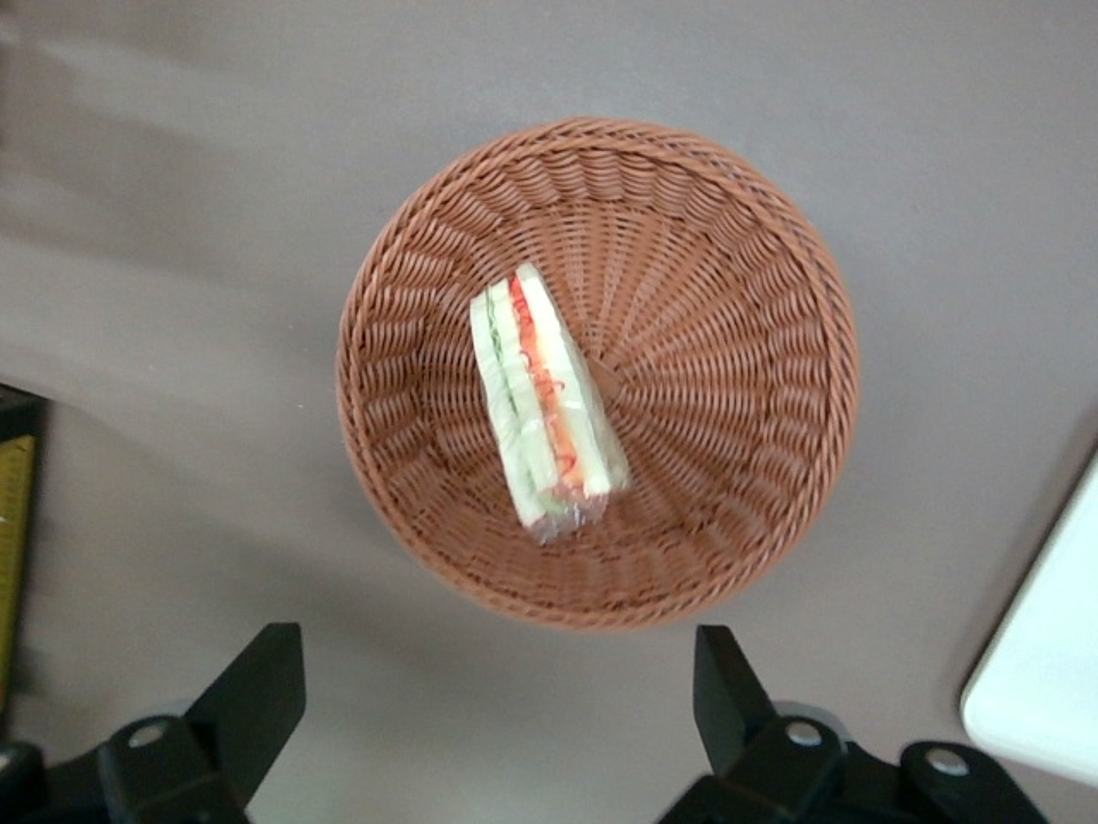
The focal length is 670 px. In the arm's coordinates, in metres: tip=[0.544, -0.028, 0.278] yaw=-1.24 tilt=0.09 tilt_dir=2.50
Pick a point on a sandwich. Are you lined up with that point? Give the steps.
Sandwich: pixel (546, 414)
Spot straight below the gripper: (550, 461)
Error right in the picture ≈ -0.003 m
Error up in the picture ≈ 0.019 m
Picture right, in the arm's axes = (cos(yaw), sin(yaw)) = (cos(-1.24), sin(-1.24)) = (0.325, -0.946)
Picture up, in the arm's axes = (-sin(yaw), cos(yaw)) = (0.946, 0.325)
Move = error right × picture right + error up × picture up = -0.003 × (0.325, -0.946) + 0.019 × (0.946, 0.325) = (0.017, 0.009) m
Target = tip + move = (0.544, -0.028) + (0.017, 0.009) = (0.561, -0.019) m
Length of the move = √(0.017² + 0.009²) = 0.019 m
Lined up (within 0.02 m)? 0.019 < 0.02, so yes
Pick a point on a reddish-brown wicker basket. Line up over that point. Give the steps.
Reddish-brown wicker basket: pixel (738, 344)
Spot straight below the gripper: (550, 461)
Error right in the picture ≈ 0.106 m
Error up in the picture ≈ 0.044 m
Picture right, in the arm's axes = (cos(yaw), sin(yaw)) = (cos(-1.24), sin(-1.24)) = (0.325, -0.946)
Picture up, in the arm's axes = (-sin(yaw), cos(yaw)) = (0.946, 0.325)
Move = error right × picture right + error up × picture up = 0.106 × (0.325, -0.946) + 0.044 × (0.946, 0.325) = (0.076, -0.086) m
Target = tip + move = (0.544, -0.028) + (0.076, -0.086) = (0.620, -0.114) m
Length of the move = √(0.076² + (-0.086)²) = 0.115 m
Lined up before moving (within 0.02 m)? 0.115 ≥ 0.02, so no
